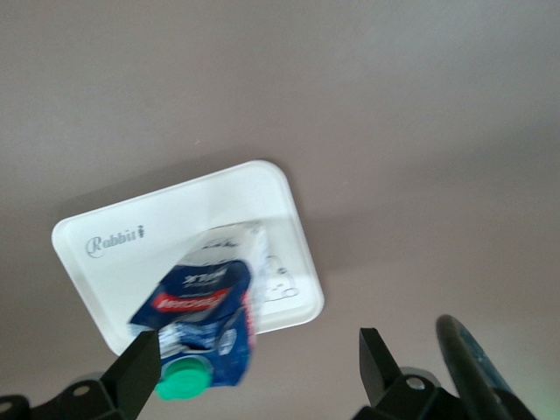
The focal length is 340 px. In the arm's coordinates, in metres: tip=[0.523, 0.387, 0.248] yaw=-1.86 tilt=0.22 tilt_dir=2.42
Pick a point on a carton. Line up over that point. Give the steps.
Carton: pixel (201, 316)
Spot straight below the gripper: (289, 199)
Offset right in the image ≈ -0.040 m
Offset up in the image ≈ -0.015 m
Image right, in the arm's axes = (cos(yaw), sin(yaw)) = (cos(-1.86), sin(-1.86)) = (-0.285, -0.958)
Image up, in the arm's axes = (-sin(yaw), cos(yaw)) = (0.958, -0.285)
Move = offset right × image right + offset up × image up = -0.040 × (-0.285, -0.958) + (-0.015) × (0.958, -0.285) = (-0.003, 0.043) m
Goal = tip + move = (0.523, 0.387) + (-0.003, 0.043) = (0.520, 0.430) m
Distance to move = √((-0.003)² + 0.043²) = 0.043 m
Lined up to begin with (within 0.02 m)? 0.043 ≥ 0.02, so no
